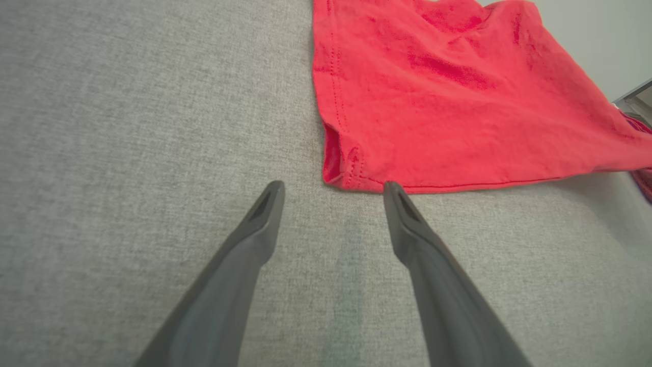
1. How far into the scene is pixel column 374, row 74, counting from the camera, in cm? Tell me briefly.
The camera sees pixel column 374, row 74 at a depth of 17 cm.
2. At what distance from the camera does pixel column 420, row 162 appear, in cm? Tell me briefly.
In this image, the depth of pixel column 420, row 162 is roughly 15 cm.
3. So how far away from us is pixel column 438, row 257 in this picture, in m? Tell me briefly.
Seen from the camera, pixel column 438, row 257 lies at a depth of 0.07 m.
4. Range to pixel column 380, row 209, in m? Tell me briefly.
Pixel column 380, row 209 appears at a camera distance of 0.13 m.
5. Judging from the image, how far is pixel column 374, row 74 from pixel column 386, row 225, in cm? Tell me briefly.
The estimated distance from pixel column 386, row 225 to pixel column 374, row 74 is 10 cm.
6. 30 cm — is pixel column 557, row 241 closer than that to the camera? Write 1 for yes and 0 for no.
1
